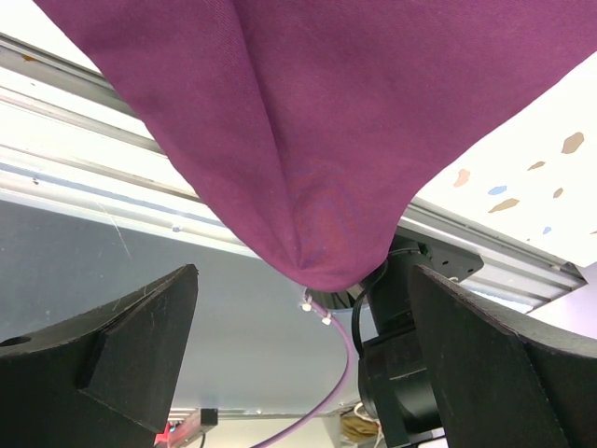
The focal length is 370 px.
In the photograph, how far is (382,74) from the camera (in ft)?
0.635

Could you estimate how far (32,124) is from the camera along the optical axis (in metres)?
0.184

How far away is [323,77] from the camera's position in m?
0.190

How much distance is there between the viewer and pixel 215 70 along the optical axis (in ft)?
0.567

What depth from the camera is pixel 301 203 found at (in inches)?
9.85

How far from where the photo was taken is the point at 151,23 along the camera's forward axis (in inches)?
6.14

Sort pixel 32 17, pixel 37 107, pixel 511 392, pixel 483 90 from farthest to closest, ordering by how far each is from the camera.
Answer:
pixel 483 90 > pixel 37 107 > pixel 32 17 > pixel 511 392

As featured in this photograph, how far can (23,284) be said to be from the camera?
0.279 meters

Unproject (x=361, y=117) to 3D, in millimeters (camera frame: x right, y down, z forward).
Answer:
(32, -65, 212)

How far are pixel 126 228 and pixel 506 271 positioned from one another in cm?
37.8

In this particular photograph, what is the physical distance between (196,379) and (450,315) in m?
0.471

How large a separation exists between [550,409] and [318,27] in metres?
0.169

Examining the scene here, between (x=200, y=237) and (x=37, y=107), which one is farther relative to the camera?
(x=200, y=237)

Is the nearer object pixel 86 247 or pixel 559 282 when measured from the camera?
pixel 86 247

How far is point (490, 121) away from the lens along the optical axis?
23.1cm

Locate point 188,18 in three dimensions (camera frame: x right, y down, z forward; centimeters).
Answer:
(-5.0, -9.1, 15.5)

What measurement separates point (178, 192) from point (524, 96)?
223 mm
